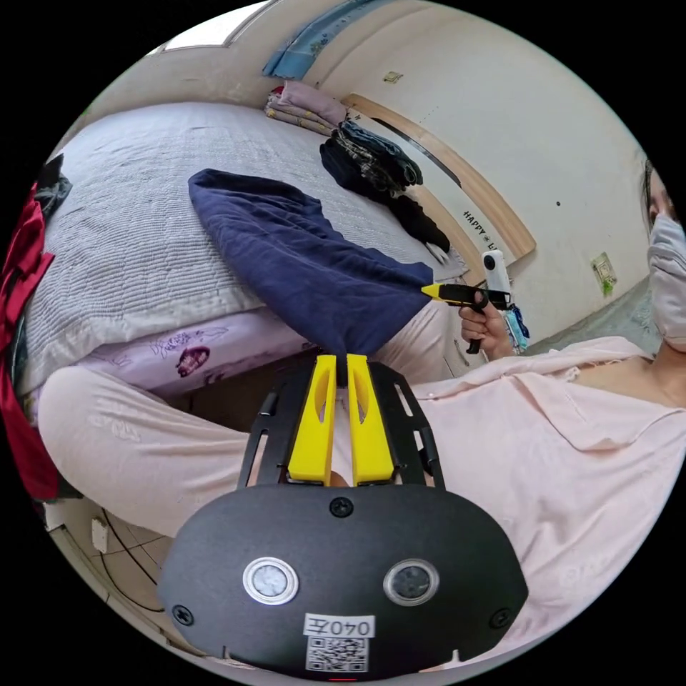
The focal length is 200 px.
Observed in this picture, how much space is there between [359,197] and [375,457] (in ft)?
3.263

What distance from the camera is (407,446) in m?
0.069

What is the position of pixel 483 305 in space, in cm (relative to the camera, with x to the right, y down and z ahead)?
(22.2, -7.1, 27.9)

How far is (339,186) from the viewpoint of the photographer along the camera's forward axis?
703mm

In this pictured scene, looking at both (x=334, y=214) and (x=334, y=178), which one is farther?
(x=334, y=178)

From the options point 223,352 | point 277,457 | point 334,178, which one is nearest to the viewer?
point 277,457

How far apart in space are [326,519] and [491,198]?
1515mm

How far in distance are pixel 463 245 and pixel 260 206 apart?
118.4 cm

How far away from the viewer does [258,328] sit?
0.292m

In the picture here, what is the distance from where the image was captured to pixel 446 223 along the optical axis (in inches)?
40.44

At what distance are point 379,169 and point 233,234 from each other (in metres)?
0.810

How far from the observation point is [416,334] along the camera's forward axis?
19.32 inches

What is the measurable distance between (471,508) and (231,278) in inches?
14.39

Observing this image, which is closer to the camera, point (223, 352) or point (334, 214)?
point (223, 352)

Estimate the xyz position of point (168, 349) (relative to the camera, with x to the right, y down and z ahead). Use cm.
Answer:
(-23.4, 0.0, 20.0)

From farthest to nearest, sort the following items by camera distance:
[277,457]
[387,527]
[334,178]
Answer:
[334,178]
[277,457]
[387,527]

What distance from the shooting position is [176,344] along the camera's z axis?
20.9 centimetres

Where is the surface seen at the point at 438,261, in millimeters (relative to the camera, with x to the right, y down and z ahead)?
(490, -473, 961)

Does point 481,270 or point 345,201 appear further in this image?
point 481,270

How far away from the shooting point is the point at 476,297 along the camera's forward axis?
28.0 cm

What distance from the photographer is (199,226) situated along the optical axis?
0.882 feet

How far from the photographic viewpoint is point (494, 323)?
0.288 metres
